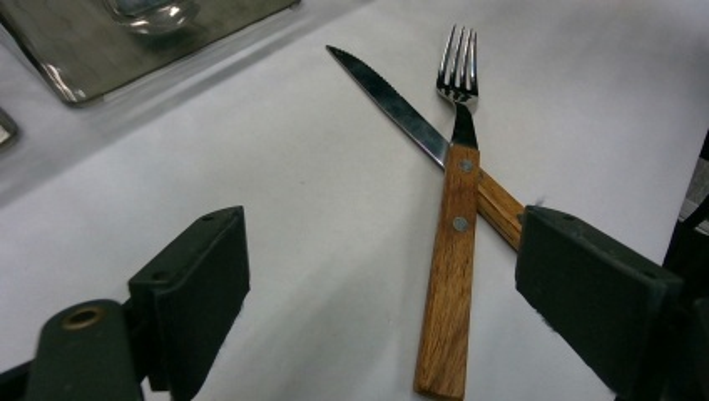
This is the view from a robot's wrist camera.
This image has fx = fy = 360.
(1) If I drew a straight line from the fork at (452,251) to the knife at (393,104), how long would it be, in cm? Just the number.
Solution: 9.0
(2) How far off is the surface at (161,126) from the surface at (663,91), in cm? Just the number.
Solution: 29.8
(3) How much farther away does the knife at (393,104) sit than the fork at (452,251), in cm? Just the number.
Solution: 5.5
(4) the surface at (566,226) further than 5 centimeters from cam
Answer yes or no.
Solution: Yes
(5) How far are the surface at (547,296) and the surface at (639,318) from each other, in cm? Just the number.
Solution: 2.4
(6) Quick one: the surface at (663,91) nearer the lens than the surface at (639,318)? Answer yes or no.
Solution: No
